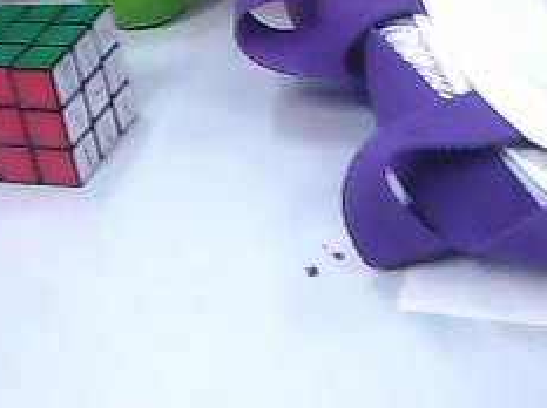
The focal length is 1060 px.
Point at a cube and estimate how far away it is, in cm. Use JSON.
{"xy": [34, 85], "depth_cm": 42.7}
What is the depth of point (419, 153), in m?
0.354
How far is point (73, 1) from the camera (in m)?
0.619
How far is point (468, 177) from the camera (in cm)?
35.2
